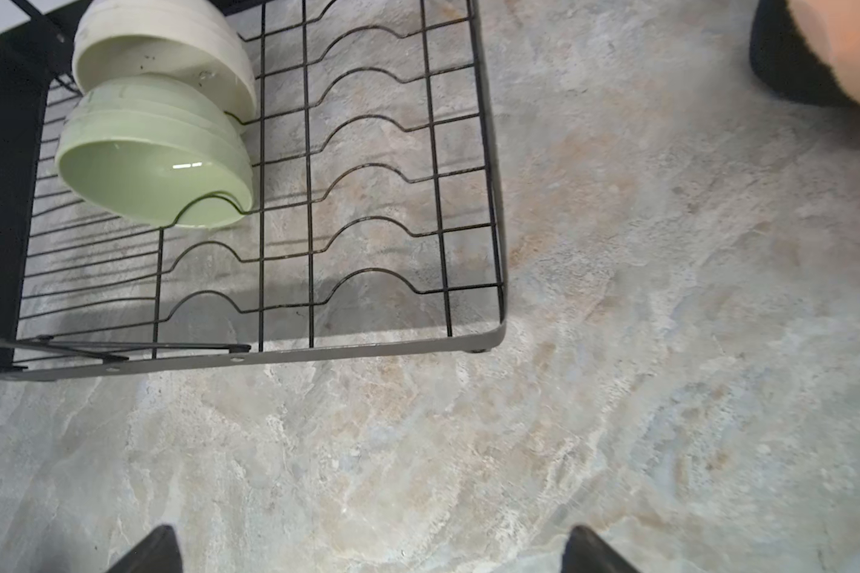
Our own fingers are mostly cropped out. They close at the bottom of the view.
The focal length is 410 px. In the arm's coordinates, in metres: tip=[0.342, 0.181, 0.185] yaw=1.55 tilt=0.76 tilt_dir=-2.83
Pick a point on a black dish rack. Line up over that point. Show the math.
Black dish rack: pixel (223, 360)
Where the gripper would land: (459, 474)
Gap right in the image: about -0.169 m
Gap up in the image: about 0.071 m
Image right, in the arm's axes = (cos(yaw), sin(yaw)) = (cos(1.55), sin(1.55)) = (0.021, 1.000)
Image up, in the arm's axes = (-sin(yaw), cos(yaw)) = (-1.000, 0.021)
Move = gap right * image right + gap up * image up = -0.169 * (0.021, 1.000) + 0.071 * (-1.000, 0.021) = (-0.075, -0.168) m
Goal = tip + move = (0.342, 0.181) + (-0.075, -0.168) = (0.267, 0.013) m
Length of the move = sqrt((-0.075)^2 + (-0.168)^2) = 0.184 m
Lined up before moving (within 0.02 m)? 0.184 >= 0.02, so no
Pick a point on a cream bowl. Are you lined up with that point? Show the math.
Cream bowl: pixel (164, 36)
Where the gripper would land: (459, 474)
Gap right in the image: about -0.152 m
Gap up in the image: about 0.237 m
Image right, in the arm's axes = (cos(yaw), sin(yaw)) = (cos(1.55), sin(1.55)) = (0.021, 1.000)
Image up, in the arm's axes = (-sin(yaw), cos(yaw)) = (-1.000, 0.021)
Move = gap right * image right + gap up * image up = -0.152 * (0.021, 1.000) + 0.237 * (-1.000, 0.021) = (-0.240, -0.147) m
Goal = tip + move = (0.342, 0.181) + (-0.240, -0.147) = (0.102, 0.034) m
Length of the move = sqrt((-0.240)^2 + (-0.147)^2) = 0.281 m
Lined up (within 0.02 m)? 0.281 >= 0.02, so no
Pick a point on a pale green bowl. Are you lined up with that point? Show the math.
Pale green bowl: pixel (155, 169)
Where the gripper would land: (459, 474)
Gap right in the image: about -0.205 m
Gap up in the image: about 0.197 m
Image right, in the arm's axes = (cos(yaw), sin(yaw)) = (cos(1.55), sin(1.55)) = (0.021, 1.000)
Image up, in the arm's axes = (-sin(yaw), cos(yaw)) = (-1.000, 0.021)
Move = gap right * image right + gap up * image up = -0.205 * (0.021, 1.000) + 0.197 * (-1.000, 0.021) = (-0.201, -0.201) m
Goal = tip + move = (0.342, 0.181) + (-0.201, -0.201) = (0.141, -0.020) m
Length of the move = sqrt((-0.201)^2 + (-0.201)^2) = 0.284 m
Lined up (within 0.02 m)? 0.284 >= 0.02, so no
